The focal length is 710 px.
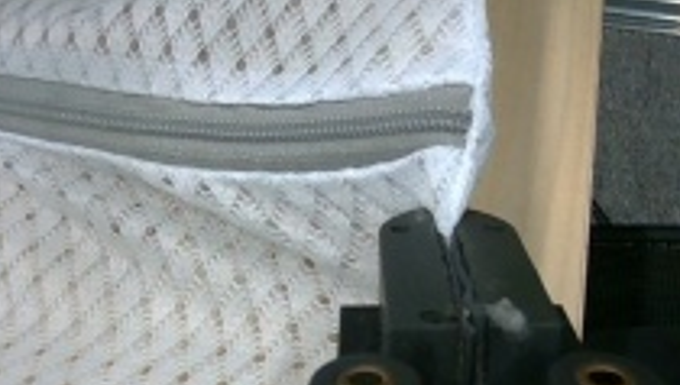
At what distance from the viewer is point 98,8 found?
176 mm

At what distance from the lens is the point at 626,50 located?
1041 millimetres

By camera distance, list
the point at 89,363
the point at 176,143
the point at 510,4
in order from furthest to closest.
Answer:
the point at 510,4
the point at 176,143
the point at 89,363

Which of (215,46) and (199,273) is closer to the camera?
(199,273)

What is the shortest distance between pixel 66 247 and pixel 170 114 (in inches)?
1.41

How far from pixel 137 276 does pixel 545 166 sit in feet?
0.288

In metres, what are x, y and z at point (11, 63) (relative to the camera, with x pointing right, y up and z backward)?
(-0.077, 0.030, -0.172)

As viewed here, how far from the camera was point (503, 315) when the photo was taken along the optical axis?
3.03 inches

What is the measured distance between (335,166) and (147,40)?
0.064 meters

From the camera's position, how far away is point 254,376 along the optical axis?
0.113 metres

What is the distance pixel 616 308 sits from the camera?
0.259m

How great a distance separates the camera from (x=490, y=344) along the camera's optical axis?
0.076 meters

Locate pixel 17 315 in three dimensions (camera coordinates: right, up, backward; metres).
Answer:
(-0.062, -0.024, -0.139)

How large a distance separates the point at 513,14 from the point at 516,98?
0.030m

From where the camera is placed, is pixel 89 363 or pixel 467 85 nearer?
pixel 89 363

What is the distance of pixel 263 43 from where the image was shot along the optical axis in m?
0.167

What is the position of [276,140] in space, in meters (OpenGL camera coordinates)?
(-0.013, 0.011, -0.146)

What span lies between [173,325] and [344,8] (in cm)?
8.3

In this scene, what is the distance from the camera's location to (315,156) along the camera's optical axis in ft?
0.460

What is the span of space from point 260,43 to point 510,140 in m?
0.062

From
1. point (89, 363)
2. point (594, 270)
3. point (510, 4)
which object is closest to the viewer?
point (89, 363)

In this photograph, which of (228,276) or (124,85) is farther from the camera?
(124,85)

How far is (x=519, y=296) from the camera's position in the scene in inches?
3.19
